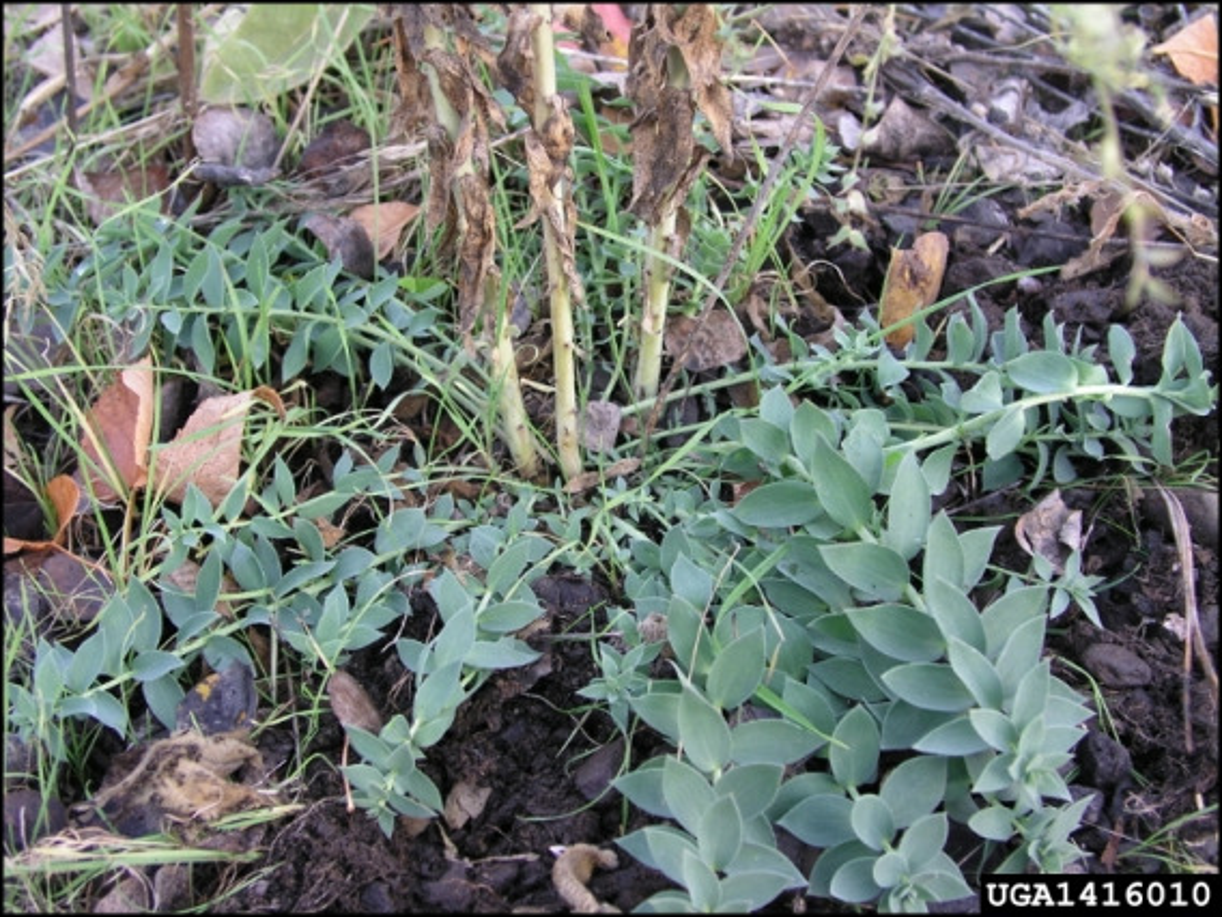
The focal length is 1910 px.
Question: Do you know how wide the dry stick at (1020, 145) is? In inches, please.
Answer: 0.2 in

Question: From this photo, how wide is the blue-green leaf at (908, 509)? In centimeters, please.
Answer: 1.3 cm

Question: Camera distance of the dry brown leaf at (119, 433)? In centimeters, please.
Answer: 67.6 cm

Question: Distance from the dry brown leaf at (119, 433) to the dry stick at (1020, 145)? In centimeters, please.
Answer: 35.8 cm

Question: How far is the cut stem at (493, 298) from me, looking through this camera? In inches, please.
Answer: 24.6 in

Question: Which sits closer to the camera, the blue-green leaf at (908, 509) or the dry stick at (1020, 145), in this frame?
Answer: the blue-green leaf

